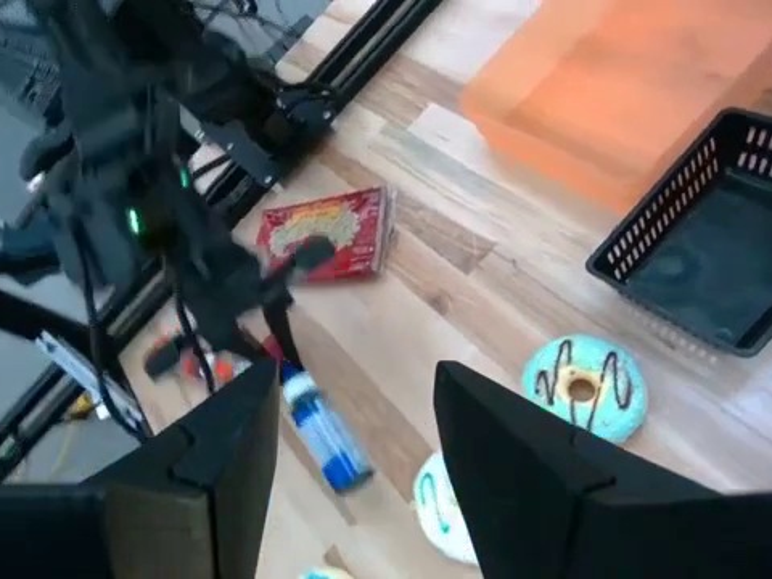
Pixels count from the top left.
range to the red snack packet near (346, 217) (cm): 57
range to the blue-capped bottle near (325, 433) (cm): 44
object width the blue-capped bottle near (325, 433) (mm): 37
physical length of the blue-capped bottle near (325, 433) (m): 0.12
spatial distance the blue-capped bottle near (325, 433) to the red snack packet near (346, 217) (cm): 24
